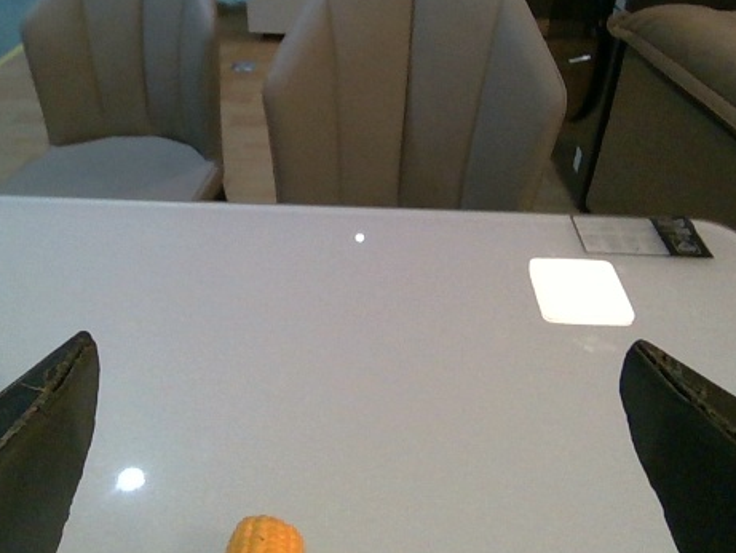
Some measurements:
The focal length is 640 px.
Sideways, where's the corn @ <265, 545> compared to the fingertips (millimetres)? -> left: 32 mm
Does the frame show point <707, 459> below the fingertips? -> yes
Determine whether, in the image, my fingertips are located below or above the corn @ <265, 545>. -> above
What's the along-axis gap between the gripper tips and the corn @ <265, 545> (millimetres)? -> 148 mm
